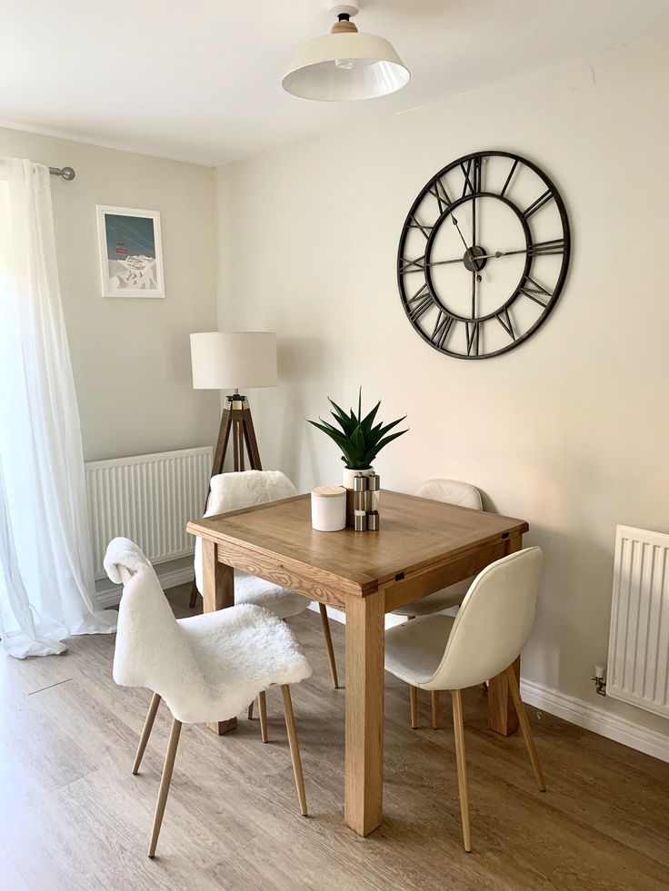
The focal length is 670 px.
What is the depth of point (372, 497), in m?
2.404
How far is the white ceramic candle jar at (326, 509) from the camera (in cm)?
239.5
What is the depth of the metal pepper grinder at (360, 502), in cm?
239.8
